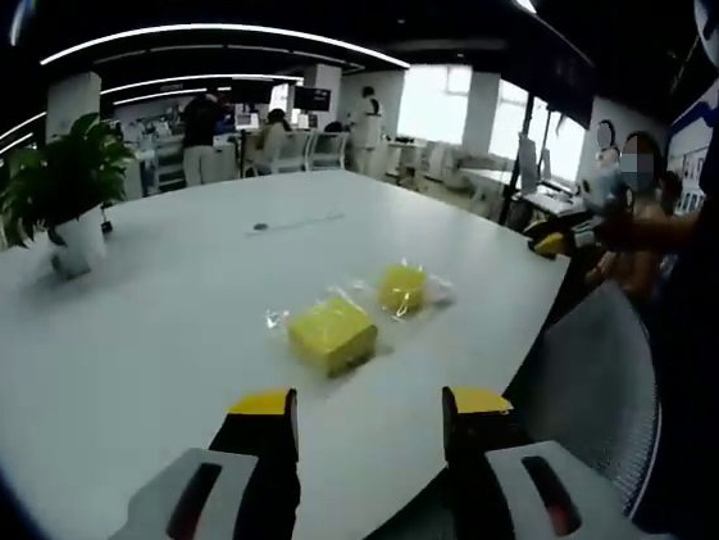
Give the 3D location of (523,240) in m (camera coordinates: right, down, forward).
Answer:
(0.528, -0.093, 0.757)

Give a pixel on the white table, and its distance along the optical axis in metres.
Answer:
[148,340], 0.279 metres

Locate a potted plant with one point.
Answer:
(68, 193)

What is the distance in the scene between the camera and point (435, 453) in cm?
21.2

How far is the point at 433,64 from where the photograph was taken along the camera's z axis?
170.51 inches

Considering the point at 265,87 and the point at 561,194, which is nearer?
the point at 561,194

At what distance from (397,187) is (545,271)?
0.72 metres

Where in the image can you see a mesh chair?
(596, 379)

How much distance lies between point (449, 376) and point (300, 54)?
651.3cm

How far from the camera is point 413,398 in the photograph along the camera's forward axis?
0.891ft

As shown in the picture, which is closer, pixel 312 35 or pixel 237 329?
pixel 237 329

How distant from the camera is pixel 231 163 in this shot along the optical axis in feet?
9.07

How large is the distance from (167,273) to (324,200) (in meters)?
0.56

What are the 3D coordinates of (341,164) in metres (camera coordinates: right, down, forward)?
(-0.242, -1.367, 3.354)

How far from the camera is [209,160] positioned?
93.82 inches

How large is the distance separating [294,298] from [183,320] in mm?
175

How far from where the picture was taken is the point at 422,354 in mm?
331

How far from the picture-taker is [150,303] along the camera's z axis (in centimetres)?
33.9

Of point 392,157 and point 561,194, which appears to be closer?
point 561,194

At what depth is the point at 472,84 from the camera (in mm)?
3982
